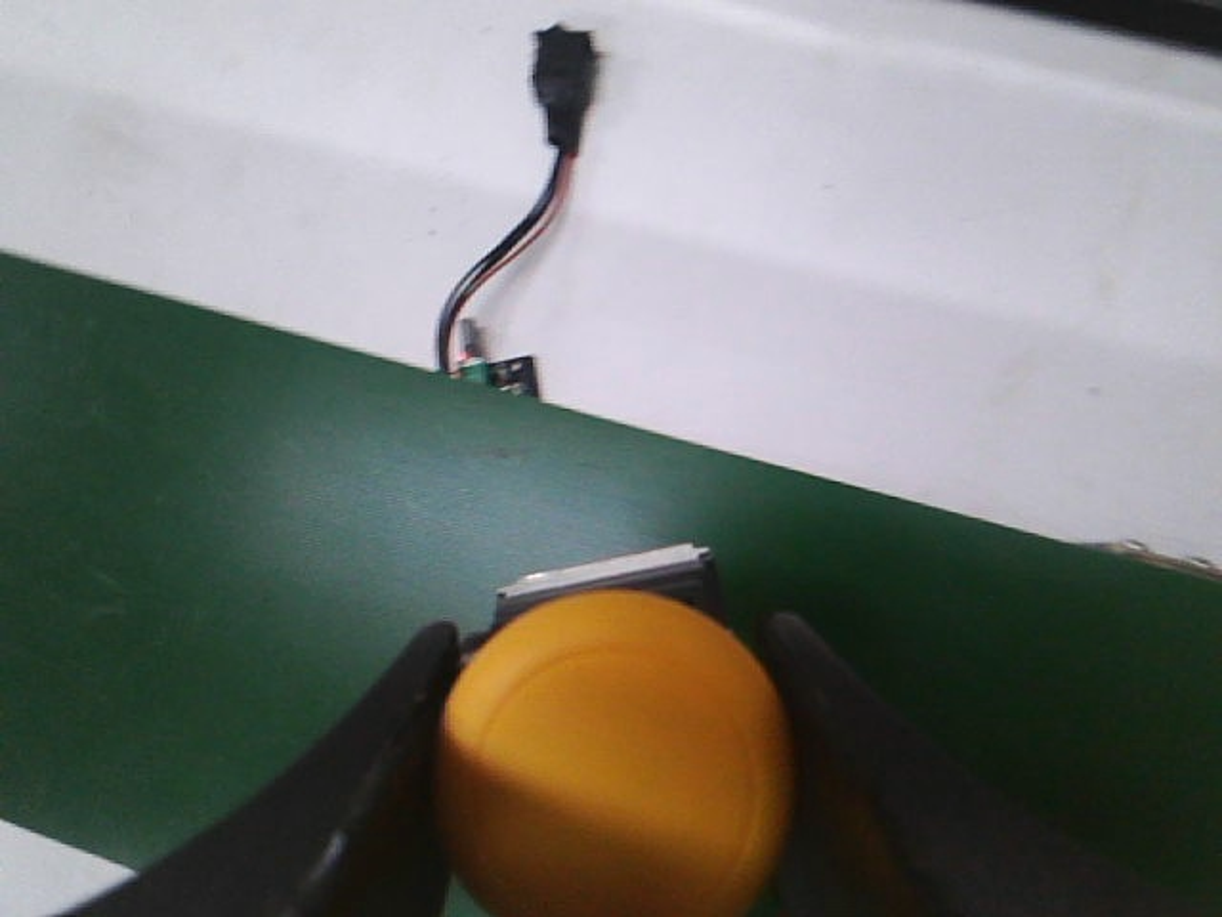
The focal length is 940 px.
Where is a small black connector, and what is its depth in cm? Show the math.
Pixel: (566, 58)
Edge pixels: (536, 88), (593, 91)
Apparent span = √((593 - 536)² + (91 - 88)²) = 57 px
Actual span ≈ 2.0 cm
Depth = focal length · actual span / apparent span = 940 · 2.0 / 57 = 33.0 cm
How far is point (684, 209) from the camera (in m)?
0.322
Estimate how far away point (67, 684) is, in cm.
25.6
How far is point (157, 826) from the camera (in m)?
0.248
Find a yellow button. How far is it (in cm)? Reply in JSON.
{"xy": [617, 759], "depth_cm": 8.5}
